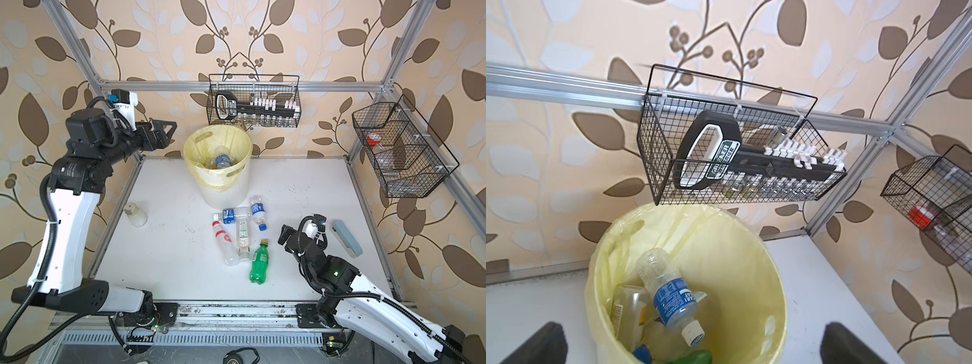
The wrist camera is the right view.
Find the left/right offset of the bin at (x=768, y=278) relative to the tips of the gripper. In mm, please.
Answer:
Right: 113 millimetres
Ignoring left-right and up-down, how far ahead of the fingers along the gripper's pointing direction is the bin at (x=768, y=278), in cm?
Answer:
23.8 centimetres
